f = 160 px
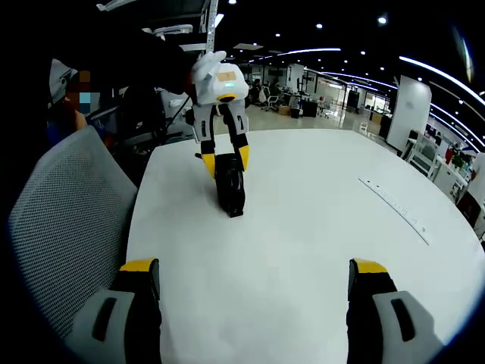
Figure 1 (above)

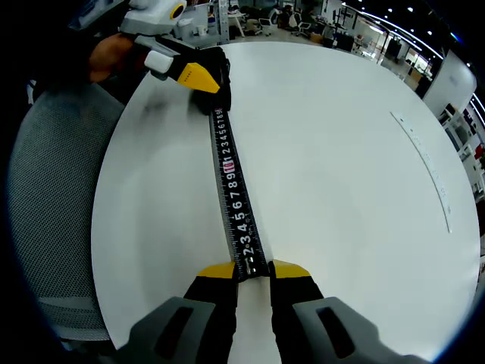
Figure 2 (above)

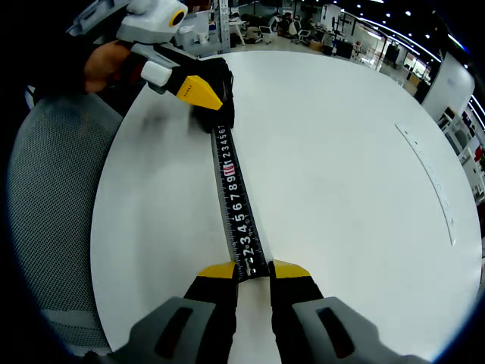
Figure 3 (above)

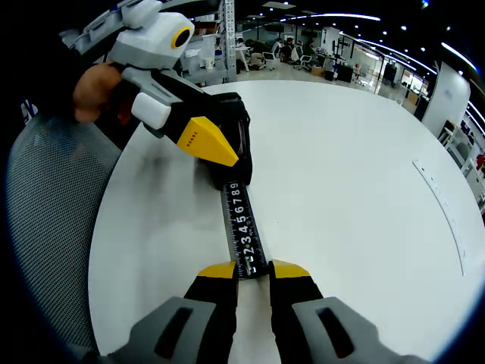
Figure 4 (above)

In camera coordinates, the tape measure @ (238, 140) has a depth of 14.0 centimetres.
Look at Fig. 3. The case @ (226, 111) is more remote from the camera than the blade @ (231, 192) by 3.3 centimetres.
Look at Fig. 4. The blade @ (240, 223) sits 13.9 centimetres from the camera.
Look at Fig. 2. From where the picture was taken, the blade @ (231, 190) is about 14.1 centimetres away.
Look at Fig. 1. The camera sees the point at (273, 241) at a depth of 23.6 centimetres.
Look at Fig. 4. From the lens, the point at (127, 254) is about 12.4 centimetres away.
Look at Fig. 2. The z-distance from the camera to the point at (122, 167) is 17.4 centimetres.
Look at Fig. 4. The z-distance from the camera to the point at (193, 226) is 14.7 centimetres.
